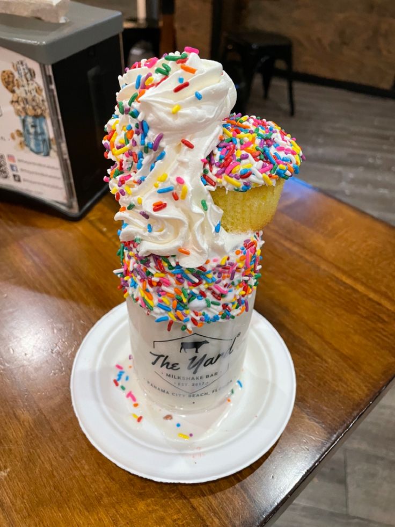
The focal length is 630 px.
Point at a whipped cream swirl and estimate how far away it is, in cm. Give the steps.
Pixel: (170, 156)
Endpoints: (170, 54), (180, 264)
Span in pixels = √((180 − 170)² + (264 − 54)²) = 210 px
True span ≈ 12.6 cm
Depth = focal length × true span / span in pixels = 630 × 12.6 / 210 = 37.8 cm
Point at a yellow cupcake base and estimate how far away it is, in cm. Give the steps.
Pixel: (248, 207)
Endpoints: (223, 214), (279, 198)
Span in pixels = √((279 − 223)² + (214 − 198)²) = 58 px
True span ≈ 3.6 cm
Depth = focal length × true span / span in pixels = 630 × 3.6 / 58 = 39.1 cm
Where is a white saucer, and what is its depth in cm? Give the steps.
Pixel: (180, 433)
Endpoints: (72, 401), (290, 415)
Span in pixels = √((290 − 72)² + (415 − 401)²) = 218 px
True span ≈ 16.5 cm
Depth = focal length × true span / span in pixels = 630 × 16.5 / 218 = 47.7 cm
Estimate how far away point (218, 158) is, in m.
0.380
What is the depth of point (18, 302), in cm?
56.8
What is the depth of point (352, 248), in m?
0.648
